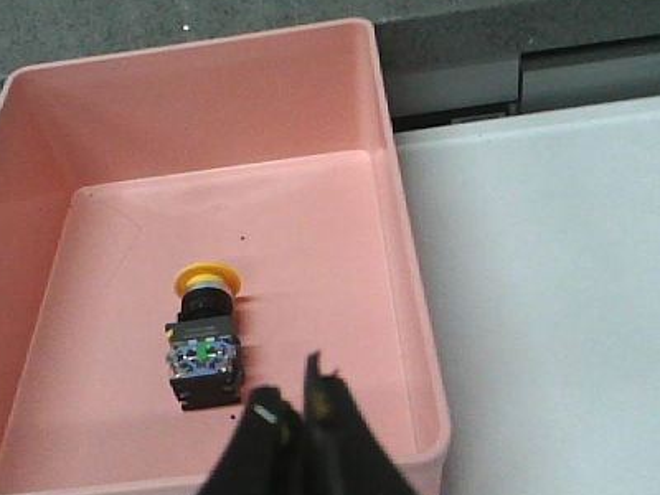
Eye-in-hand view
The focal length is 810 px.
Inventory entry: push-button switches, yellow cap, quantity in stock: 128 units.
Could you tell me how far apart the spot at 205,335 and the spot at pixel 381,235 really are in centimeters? 14 centimetres.
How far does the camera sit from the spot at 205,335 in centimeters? 43 centimetres.
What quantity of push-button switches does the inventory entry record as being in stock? The inventory entry records 128 units in stock.
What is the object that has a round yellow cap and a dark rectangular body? A push-button switch
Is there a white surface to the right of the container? Yes, there is.
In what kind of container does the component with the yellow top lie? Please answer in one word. Bin
